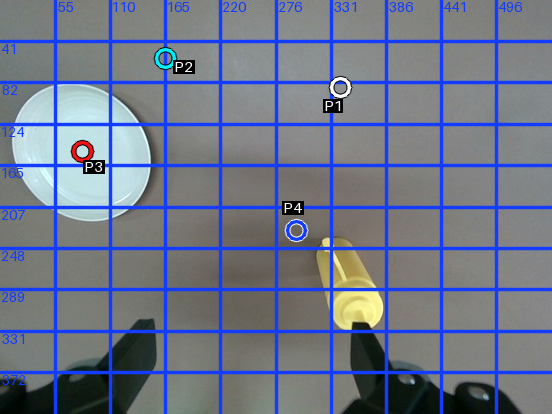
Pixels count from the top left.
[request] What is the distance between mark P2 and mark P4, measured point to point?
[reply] Approximately 31.6 cm.
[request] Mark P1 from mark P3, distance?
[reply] 39.4 cm
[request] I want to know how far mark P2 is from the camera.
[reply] Maybe 46.9 cm.
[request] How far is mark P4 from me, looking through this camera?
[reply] 53.5 cm or so.
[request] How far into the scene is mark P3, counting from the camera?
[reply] Depth: 49.8 cm.
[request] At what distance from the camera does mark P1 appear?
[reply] 47.8 cm, roughly.
